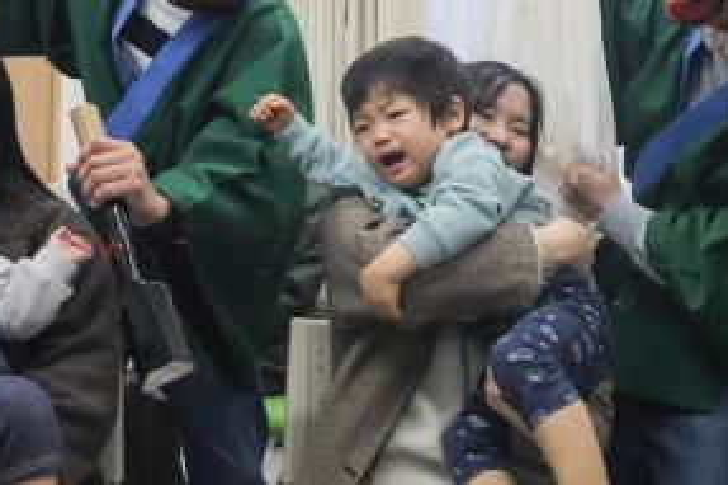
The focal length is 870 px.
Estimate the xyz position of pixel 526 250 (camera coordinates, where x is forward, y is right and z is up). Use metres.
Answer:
(1.30, 0.23, -0.01)

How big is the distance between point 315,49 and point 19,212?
9.40ft

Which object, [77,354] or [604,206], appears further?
[604,206]

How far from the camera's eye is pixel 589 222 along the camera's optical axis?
1.52 metres

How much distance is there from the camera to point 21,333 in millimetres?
1221

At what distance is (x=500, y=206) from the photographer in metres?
1.31

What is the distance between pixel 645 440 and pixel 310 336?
60cm

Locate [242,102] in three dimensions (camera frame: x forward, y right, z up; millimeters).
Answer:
(1428, -204, 234)

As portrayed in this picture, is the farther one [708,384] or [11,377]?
[708,384]

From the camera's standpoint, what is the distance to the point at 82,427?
121 cm

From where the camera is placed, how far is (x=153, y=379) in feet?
4.03

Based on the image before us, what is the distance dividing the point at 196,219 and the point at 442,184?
0.39 m

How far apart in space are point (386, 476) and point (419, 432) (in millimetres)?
78

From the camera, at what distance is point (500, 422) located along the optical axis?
4.32ft

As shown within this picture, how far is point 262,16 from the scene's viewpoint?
4.97 ft

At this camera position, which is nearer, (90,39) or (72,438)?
(72,438)

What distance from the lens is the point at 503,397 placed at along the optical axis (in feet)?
4.11

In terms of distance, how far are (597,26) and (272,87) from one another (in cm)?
57

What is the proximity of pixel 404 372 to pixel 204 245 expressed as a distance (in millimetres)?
371

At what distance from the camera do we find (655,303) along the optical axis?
1489 mm

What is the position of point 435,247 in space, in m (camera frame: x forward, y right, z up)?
(1.26, 0.10, 0.00)
